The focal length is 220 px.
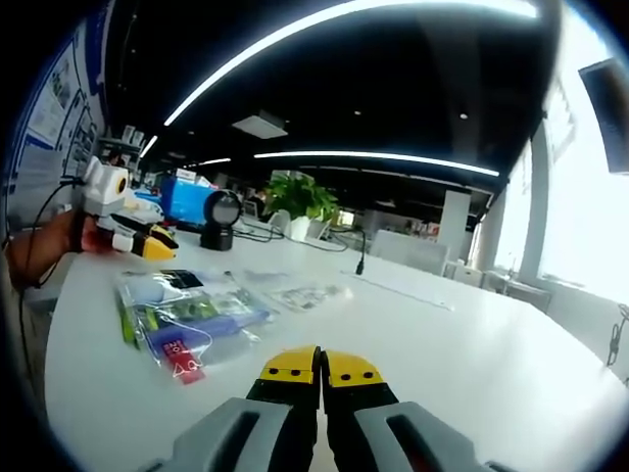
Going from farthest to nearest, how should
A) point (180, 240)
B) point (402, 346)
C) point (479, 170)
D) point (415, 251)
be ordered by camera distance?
point (479, 170) → point (415, 251) → point (180, 240) → point (402, 346)

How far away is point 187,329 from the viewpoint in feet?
0.461

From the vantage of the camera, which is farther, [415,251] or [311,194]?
[415,251]

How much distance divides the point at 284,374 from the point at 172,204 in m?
0.783

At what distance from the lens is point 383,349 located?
19.7cm

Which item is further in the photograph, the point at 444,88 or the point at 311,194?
the point at 444,88

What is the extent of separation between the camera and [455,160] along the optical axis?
317.3 centimetres

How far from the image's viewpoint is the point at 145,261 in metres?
0.264

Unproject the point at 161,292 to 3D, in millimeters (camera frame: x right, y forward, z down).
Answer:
(-151, 168, 53)

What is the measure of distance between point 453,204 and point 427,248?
4.481 meters

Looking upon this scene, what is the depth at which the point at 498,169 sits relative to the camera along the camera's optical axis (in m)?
2.732

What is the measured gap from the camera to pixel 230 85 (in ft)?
9.013

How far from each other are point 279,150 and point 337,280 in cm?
498.7

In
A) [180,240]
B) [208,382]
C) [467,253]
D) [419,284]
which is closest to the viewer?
[208,382]

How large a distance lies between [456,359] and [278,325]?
0.687 ft

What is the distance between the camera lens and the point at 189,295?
18.5 centimetres

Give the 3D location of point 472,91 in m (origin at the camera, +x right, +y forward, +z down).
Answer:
(1.787, 1.584, -1.733)

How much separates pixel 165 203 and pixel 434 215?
5.324 metres

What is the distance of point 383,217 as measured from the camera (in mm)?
4976

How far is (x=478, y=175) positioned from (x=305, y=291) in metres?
4.754

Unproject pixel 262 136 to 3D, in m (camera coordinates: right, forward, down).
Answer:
(-1.158, 4.319, -2.188)

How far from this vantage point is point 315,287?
368mm

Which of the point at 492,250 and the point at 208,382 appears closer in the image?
the point at 208,382
